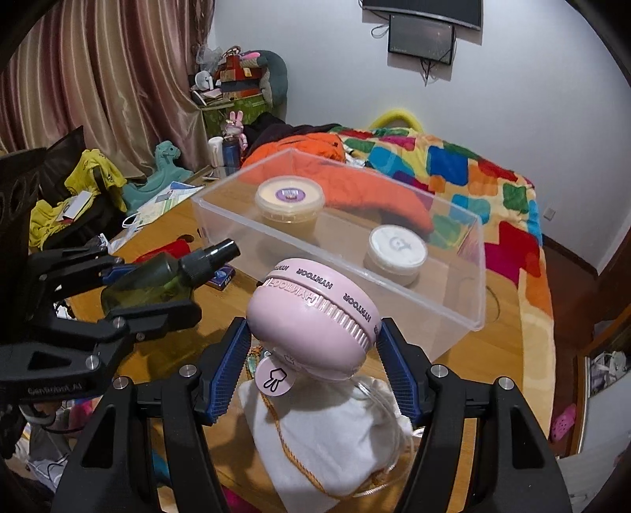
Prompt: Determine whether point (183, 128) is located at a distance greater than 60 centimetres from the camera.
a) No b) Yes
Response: b

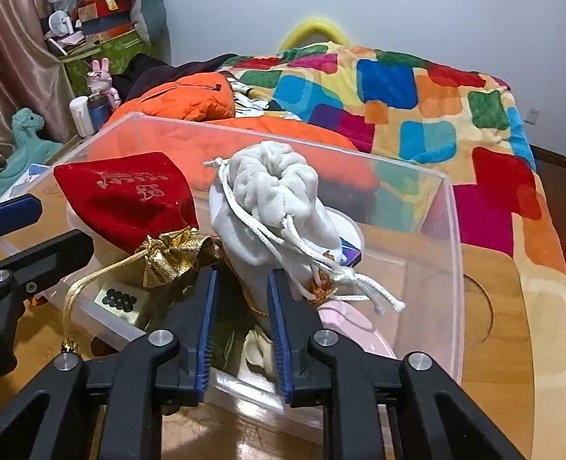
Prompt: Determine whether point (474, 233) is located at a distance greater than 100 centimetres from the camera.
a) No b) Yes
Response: a

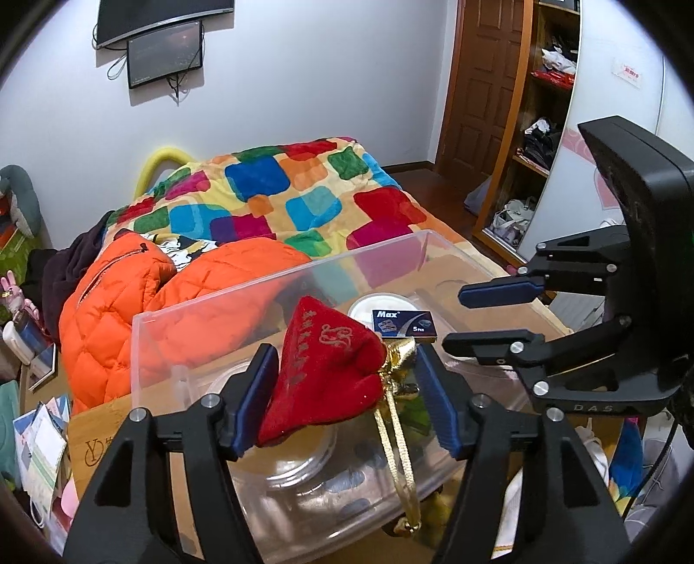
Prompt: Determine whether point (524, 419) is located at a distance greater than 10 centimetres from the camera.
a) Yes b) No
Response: b

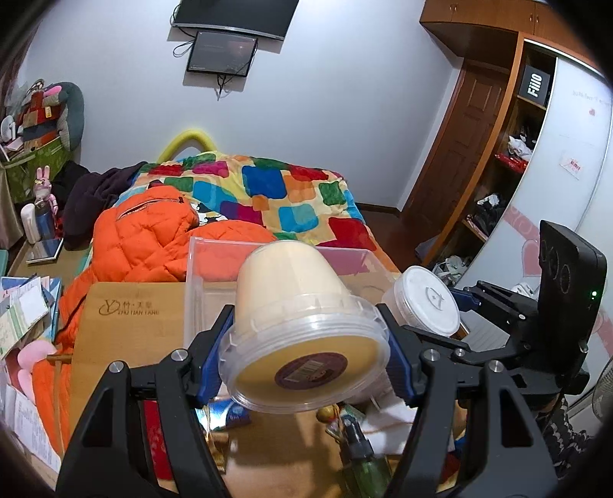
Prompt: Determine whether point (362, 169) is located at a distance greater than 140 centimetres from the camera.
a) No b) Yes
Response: b

